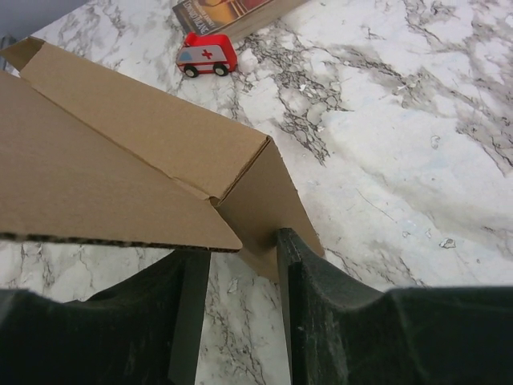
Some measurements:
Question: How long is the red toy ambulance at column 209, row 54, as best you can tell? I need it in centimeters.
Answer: 6.3

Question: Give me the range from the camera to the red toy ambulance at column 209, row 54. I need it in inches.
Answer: 12.9

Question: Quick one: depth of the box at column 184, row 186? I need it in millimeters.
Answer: 112

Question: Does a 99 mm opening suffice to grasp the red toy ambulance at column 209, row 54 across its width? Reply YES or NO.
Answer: YES

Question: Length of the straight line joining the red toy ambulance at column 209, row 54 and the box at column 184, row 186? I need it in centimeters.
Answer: 25.8

